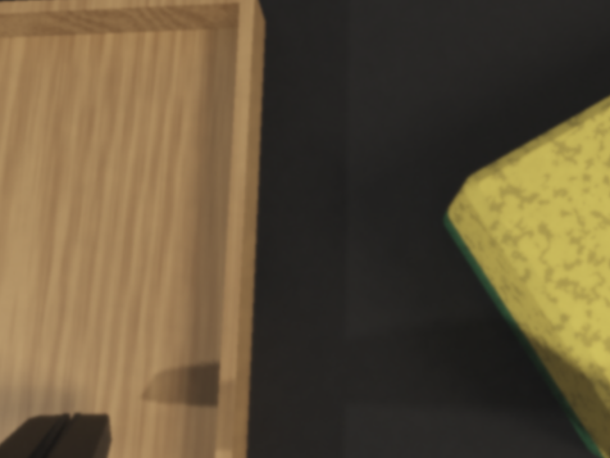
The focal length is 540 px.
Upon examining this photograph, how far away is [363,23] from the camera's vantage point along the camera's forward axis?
0.433 feet

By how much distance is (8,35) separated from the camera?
138 mm

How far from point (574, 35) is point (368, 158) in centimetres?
5.6

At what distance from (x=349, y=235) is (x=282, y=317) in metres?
0.02

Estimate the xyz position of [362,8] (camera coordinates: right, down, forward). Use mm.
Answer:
(14, -55, 133)

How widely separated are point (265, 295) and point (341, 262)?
0.061 ft

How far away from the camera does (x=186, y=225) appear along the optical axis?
0.405 feet

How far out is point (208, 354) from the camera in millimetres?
117

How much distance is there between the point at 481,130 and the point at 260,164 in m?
0.05

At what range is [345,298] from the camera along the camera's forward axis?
119 millimetres

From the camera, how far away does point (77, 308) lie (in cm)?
12.2

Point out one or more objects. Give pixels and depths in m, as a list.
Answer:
- tray (74, 221): 0.126 m

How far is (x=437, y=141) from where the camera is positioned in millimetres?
124

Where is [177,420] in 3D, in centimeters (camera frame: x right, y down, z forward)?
(-2.7, 4.1, 11.5)

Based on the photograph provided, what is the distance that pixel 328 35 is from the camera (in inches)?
5.22
